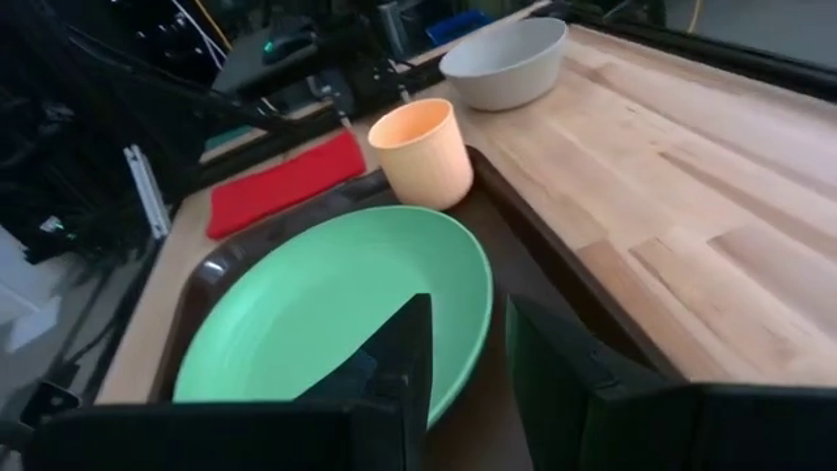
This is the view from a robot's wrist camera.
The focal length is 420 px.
(1) Which is the shorter reach from the fingertips, the dark tray located at (475, 438) or the green plate located at (323, 289)? Return JSON.
Solution: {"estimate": "dark tray"}
(2) By how much, and which way, is the orange cup located at (416, 143) off to the side of the gripper in m? Return JSON. Count left as positive.
Solution: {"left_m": 0.019}
(3) How much does the wrist need to advance for the fingertips to be even with the orange cup located at (416, 143) in m? Return JSON.
Solution: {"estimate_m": 0.282}
